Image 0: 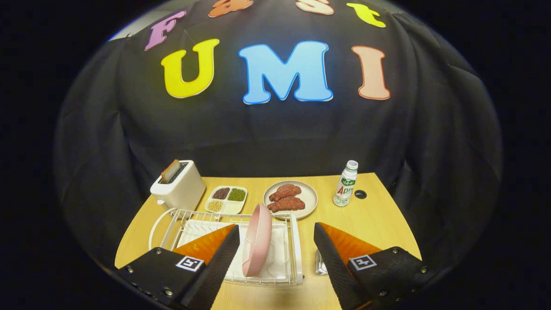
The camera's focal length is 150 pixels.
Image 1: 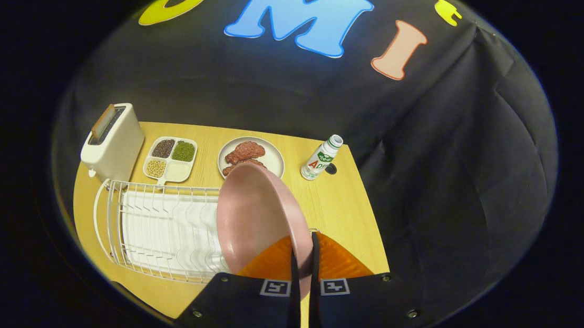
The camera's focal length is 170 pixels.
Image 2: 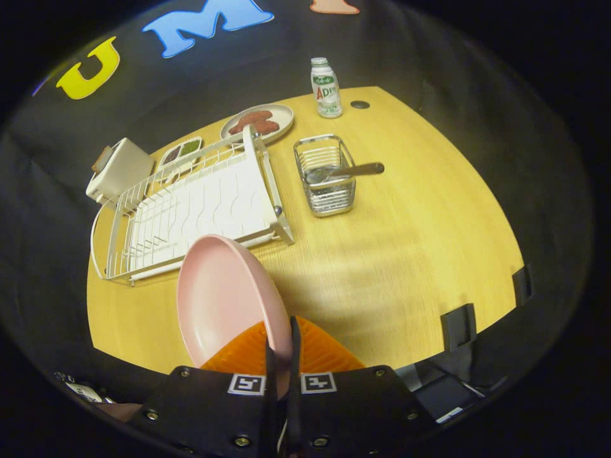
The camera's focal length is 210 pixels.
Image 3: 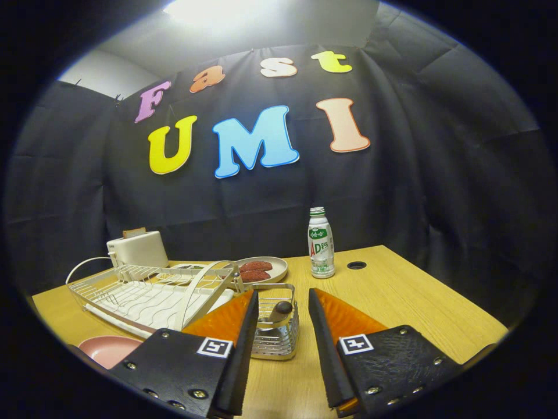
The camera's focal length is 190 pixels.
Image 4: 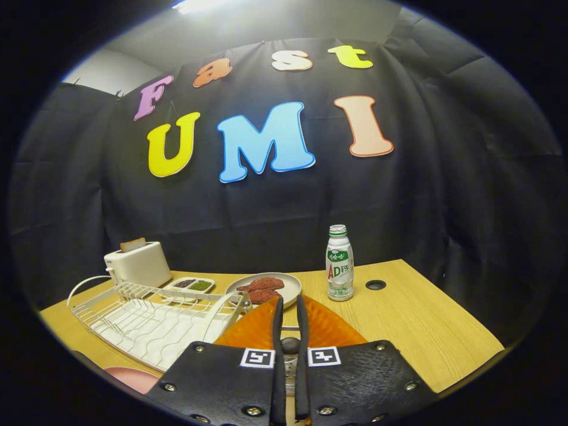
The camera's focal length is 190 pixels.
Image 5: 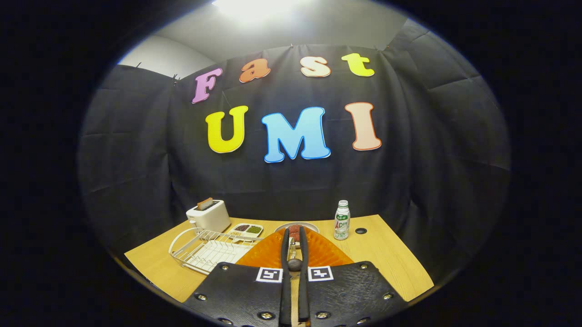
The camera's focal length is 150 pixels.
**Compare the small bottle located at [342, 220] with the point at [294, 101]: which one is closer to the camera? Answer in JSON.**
{"answer": "small bottle located at [342, 220]"}

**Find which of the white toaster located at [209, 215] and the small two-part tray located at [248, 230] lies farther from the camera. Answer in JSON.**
{"answer": "small two-part tray"}

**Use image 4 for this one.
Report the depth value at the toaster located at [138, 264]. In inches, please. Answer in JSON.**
{"answer_in": 17.8}

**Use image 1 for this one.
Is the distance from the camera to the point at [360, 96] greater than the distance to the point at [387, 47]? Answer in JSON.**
{"answer": true}

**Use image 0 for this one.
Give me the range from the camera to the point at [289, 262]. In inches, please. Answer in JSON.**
{"answer_in": 12.5}

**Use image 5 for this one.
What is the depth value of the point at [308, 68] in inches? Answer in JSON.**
{"answer_in": 28.3}

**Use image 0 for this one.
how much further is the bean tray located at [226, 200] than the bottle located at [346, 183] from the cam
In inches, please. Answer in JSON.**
{"answer_in": 4.7}

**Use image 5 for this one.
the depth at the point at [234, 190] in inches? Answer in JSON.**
{"answer_in": 33.1}

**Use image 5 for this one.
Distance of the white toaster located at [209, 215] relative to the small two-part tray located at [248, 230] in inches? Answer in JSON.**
{"answer_in": 8.3}

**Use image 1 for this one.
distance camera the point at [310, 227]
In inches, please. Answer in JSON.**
{"answer_in": 18.2}

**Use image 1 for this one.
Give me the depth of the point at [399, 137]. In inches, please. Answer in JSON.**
{"answer_in": 30.4}

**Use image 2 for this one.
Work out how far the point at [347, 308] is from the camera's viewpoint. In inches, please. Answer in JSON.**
{"answer_in": 10.0}

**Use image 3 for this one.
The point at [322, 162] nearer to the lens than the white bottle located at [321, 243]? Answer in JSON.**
{"answer": false}

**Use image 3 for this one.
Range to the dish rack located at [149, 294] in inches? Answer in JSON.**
{"answer_in": 14.3}

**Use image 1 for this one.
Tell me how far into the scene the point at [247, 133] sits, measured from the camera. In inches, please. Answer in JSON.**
{"answer_in": 24.6}

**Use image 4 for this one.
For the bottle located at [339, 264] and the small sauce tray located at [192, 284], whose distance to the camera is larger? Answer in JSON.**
{"answer": "small sauce tray"}

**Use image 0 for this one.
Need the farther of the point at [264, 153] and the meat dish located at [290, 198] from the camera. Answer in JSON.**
{"answer": "point at [264, 153]"}

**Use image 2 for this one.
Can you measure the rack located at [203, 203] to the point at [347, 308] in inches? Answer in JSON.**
{"answer_in": 14.1}

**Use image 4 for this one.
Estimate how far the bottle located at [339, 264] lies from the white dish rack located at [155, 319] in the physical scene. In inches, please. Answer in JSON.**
{"answer_in": 17.9}

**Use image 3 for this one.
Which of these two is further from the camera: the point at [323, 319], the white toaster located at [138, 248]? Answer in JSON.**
{"answer": "white toaster located at [138, 248]"}

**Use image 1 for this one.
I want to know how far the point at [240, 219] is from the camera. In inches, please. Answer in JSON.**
{"answer_in": 9.1}

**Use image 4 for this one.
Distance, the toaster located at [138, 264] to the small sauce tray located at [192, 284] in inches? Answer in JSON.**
{"answer_in": 7.7}

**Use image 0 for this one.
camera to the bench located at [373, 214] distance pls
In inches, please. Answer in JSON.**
{"answer_in": 17.2}

